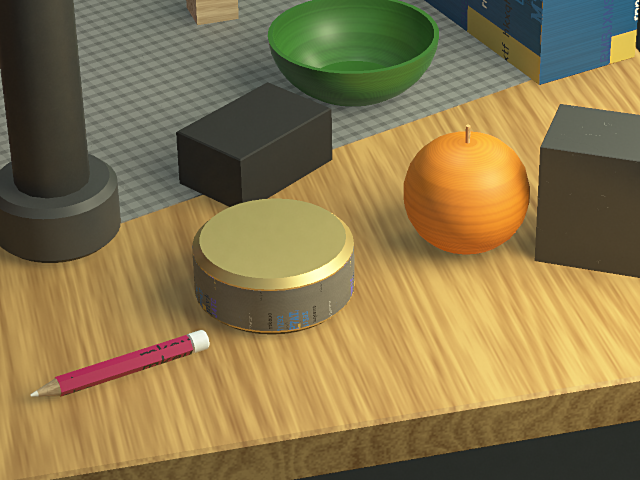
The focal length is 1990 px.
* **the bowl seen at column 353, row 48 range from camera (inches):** 50.2
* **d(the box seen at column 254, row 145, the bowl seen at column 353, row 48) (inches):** 7.0
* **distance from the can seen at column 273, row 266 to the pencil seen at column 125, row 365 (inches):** 3.6
